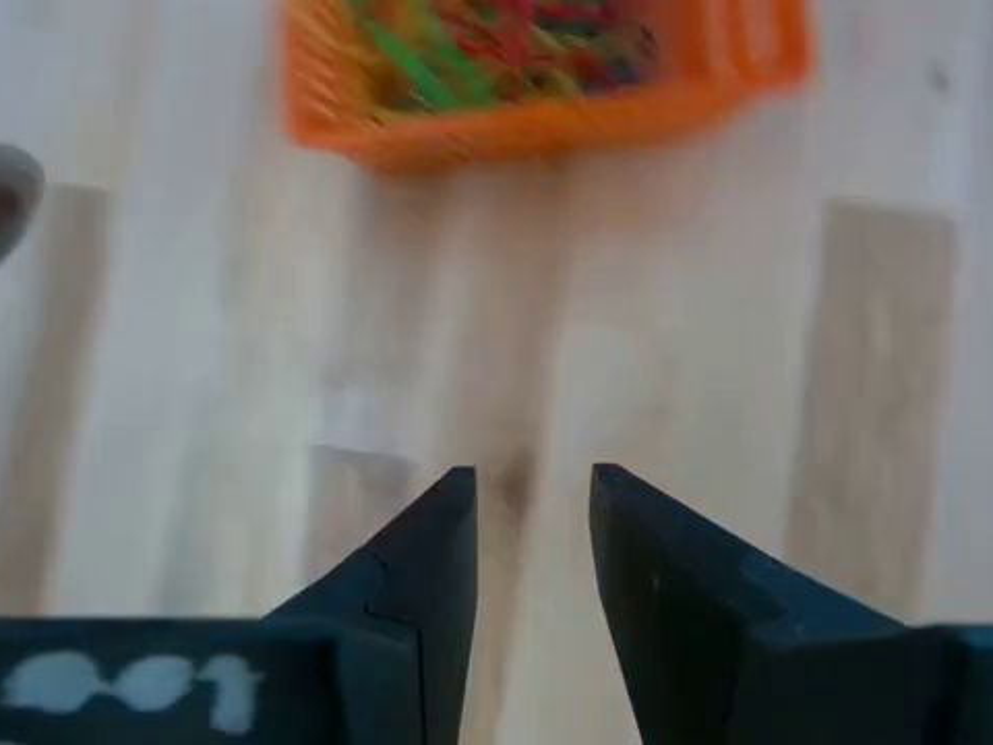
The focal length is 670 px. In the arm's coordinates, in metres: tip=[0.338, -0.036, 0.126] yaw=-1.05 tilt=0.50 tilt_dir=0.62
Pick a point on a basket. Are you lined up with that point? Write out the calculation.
Basket: pixel (737, 42)
Spot straight below the gripper: (529, 489)
Gap right in the picture ≈ 0.072 m
Gap up in the picture ≈ 0.147 m
Picture right, in the arm's axes = (cos(yaw), sin(yaw)) = (cos(-1.05), sin(-1.05)) = (0.498, -0.867)
Picture up, in the arm's axes = (-sin(yaw), cos(yaw)) = (0.867, 0.498)
Move = gap right · picture right + gap up · picture up = 0.072 · (0.498, -0.867) + 0.147 · (0.867, 0.498) = (0.163, 0.011) m
Goal = tip + move = (0.338, -0.036) + (0.163, 0.011) = (0.501, -0.025) m
Length of the move = √(0.163² + 0.011²) = 0.163 m
Lined up (within 0.02 m)? 0.163 ≥ 0.02, so no
